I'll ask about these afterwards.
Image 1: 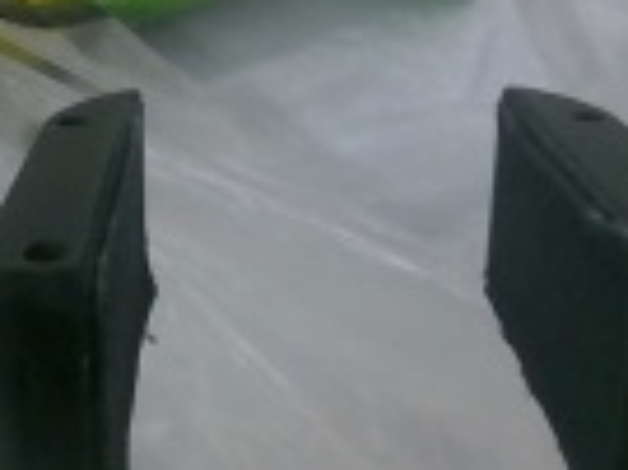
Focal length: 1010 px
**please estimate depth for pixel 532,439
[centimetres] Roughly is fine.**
19

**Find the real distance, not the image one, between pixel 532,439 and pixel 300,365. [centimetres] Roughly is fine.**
4

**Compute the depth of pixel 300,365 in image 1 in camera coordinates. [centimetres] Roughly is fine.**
19

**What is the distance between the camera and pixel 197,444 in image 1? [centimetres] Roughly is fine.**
19

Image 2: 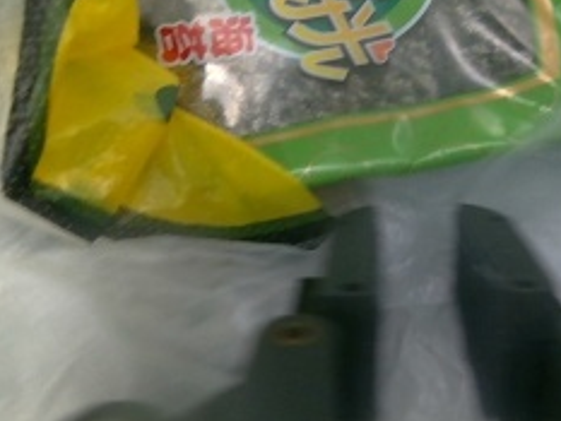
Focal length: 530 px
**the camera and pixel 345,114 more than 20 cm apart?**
no

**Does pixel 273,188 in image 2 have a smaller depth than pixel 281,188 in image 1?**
yes

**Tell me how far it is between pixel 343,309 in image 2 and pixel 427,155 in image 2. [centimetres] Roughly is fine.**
4

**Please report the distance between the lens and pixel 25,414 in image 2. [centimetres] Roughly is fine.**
11

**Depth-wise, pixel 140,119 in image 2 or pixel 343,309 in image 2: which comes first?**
pixel 343,309 in image 2

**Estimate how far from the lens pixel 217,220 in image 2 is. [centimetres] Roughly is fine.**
10

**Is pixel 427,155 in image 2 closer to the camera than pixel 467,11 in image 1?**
yes

